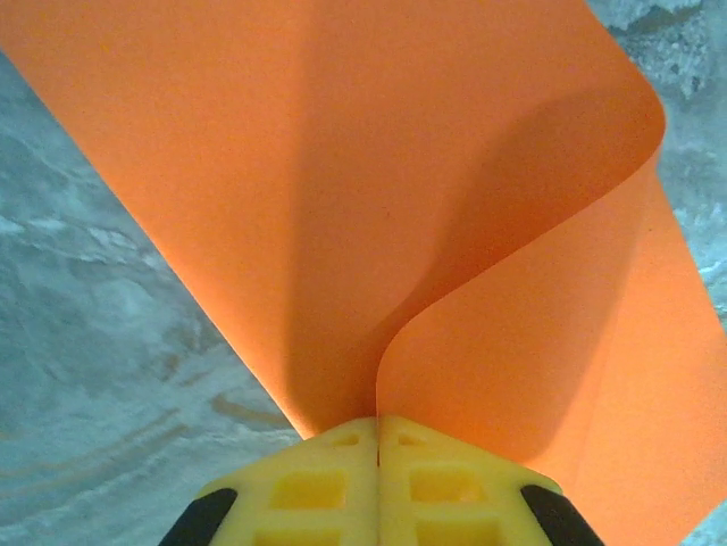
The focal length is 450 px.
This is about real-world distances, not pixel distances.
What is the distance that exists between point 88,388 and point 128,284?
20mm

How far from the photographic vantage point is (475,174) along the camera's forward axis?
91mm

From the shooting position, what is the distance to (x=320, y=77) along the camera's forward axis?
81mm

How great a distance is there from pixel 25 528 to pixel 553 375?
108mm

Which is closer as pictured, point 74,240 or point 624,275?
point 74,240

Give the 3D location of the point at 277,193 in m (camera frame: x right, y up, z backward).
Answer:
(-0.017, 0.015, -0.082)

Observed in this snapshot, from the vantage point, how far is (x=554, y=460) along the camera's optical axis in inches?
4.02

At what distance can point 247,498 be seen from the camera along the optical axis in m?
0.062

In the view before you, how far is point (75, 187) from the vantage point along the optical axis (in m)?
0.075

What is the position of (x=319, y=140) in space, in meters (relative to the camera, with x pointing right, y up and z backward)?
(-0.009, 0.025, -0.083)

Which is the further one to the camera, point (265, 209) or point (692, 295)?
point (692, 295)

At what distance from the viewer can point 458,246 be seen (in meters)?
0.091

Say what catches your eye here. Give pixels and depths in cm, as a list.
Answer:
- paper [392,250]: 8.8 cm
- loose curl [534,307]: 9.6 cm

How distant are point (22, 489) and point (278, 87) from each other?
8.6 centimetres

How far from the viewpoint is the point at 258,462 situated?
0.071m

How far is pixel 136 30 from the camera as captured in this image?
73 millimetres

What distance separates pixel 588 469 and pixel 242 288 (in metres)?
0.091
